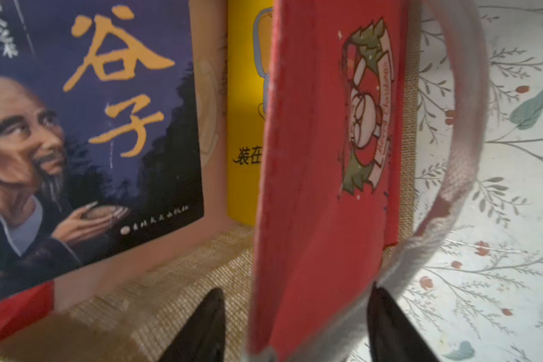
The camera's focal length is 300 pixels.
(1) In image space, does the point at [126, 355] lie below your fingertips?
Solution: Yes.
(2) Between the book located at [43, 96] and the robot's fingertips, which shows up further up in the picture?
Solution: The book located at [43, 96] is further up in the picture.
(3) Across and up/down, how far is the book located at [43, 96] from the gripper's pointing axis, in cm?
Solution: Move the gripper 10.6 cm to the left and 4.7 cm up.
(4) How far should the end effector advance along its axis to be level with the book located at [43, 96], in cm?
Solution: Around 5.2 cm to go.
